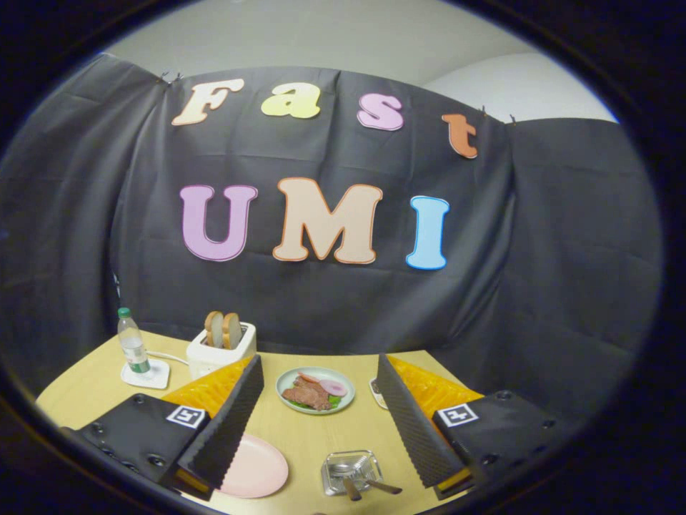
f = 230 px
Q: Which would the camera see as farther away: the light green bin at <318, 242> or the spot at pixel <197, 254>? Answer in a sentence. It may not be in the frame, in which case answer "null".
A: null
Q: The dish at <315, 390> and the spot at pixel <341, 384>: which of them is farther from the lens? Tell me briefly. It may not be in the frame, in which case answer "null".
A: Looks like the spot at pixel <341, 384>.
Q: Say the depth of the spot at pixel <239, 235>. Report lengths in centimeters. Round it. Answer in a sentence.
A: It's about 72 centimetres away.
Q: Point to the white coaster, then give the depth in centimeters. It may not be in the frame, in which case answer "null".
A: <148, 379>, 34 centimetres
Q: Looking at this photo, would you say the spot at pixel <209, 264> is nearer to the camera than the spot at pixel <439, 326>?
A: yes
